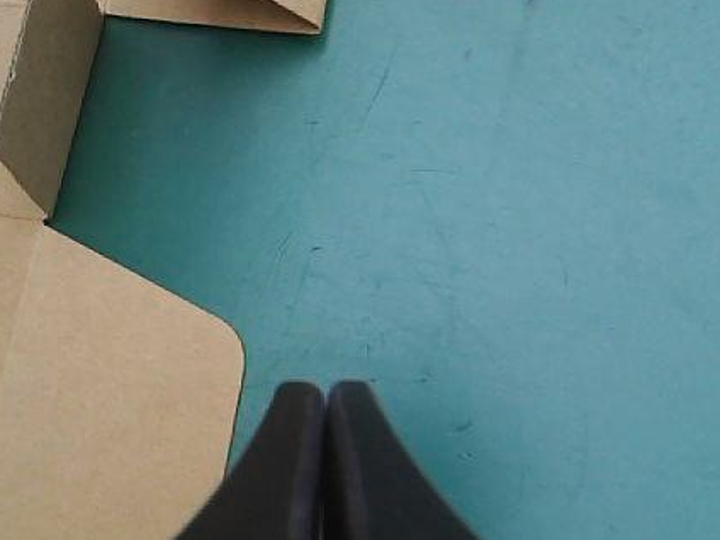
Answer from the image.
spatial distance pixel 347,311 to the teal-green cover at pixel 588,194: 11.0 cm.
pixel 170,513–pixel 566,399 distance: 16.3 cm.
pixel 525,2 camera distance: 36.5 cm.
